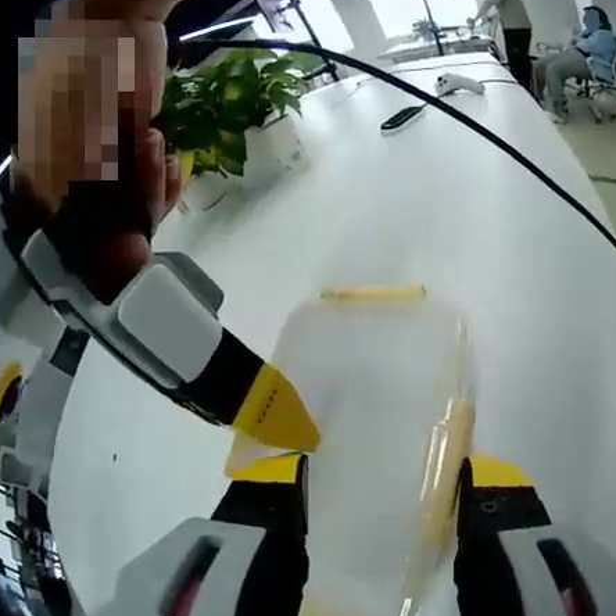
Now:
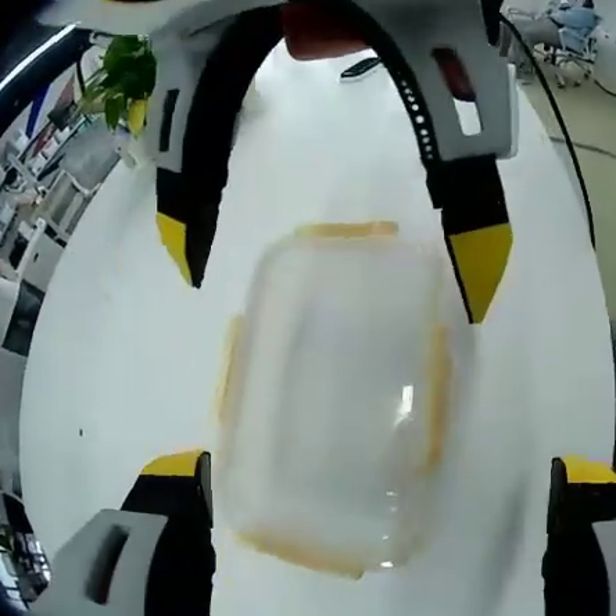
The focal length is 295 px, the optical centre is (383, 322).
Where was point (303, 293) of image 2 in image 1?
[331, 354]
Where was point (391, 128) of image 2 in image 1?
[426, 181]
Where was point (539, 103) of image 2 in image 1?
[576, 141]
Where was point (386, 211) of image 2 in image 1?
[418, 270]
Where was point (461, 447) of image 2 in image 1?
hidden
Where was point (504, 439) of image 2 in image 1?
hidden
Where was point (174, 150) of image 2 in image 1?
moved
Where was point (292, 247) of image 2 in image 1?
[323, 307]
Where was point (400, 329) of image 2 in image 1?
[425, 396]
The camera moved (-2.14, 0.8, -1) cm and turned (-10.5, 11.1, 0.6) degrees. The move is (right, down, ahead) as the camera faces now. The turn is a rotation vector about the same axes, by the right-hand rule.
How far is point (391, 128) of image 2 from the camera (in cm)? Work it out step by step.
Same point in image 1: (426, 181)
Lens distortion: too large to triangulate
Depth ≈ 30.7 cm
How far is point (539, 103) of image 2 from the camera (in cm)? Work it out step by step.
Same point in image 1: (576, 141)
Lens distortion: too large to triangulate
Depth ≈ 152.9 cm
